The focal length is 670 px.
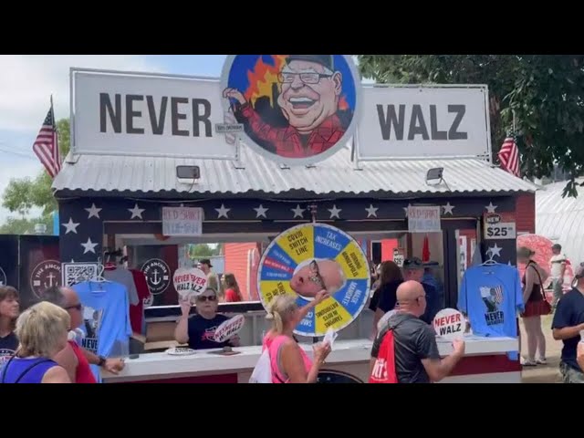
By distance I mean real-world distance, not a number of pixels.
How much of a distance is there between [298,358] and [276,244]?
111 inches

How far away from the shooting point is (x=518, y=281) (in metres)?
7.20

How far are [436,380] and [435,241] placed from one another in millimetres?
5264

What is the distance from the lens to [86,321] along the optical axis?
6.04 m

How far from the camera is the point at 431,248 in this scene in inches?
357

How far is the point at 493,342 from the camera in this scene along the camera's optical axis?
268 inches

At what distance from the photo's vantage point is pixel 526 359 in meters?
10.4

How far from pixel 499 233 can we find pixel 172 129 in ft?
12.4

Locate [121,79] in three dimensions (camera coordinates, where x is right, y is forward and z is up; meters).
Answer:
(-1.74, 6.85, 1.42)

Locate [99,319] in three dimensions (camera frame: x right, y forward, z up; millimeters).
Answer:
(-1743, 6074, -915)

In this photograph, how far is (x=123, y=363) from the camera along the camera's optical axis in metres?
5.70

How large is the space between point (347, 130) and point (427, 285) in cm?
193

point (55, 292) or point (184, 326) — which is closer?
point (55, 292)

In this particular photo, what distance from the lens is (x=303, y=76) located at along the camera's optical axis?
22.7 ft

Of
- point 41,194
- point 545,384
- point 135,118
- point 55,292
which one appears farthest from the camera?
point 41,194

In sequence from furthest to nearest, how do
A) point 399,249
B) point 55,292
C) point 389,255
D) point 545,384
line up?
point 389,255 > point 399,249 > point 55,292 > point 545,384

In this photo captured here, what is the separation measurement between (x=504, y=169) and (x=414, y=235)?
1.52 meters

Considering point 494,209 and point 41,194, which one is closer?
point 494,209

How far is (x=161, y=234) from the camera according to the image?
7.27 meters

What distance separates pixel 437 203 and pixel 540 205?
70.4ft

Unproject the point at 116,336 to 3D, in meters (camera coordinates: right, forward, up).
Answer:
(-1.60, 6.10, -1.07)

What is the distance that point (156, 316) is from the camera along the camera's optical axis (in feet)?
32.5

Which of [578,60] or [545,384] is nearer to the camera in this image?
[545,384]
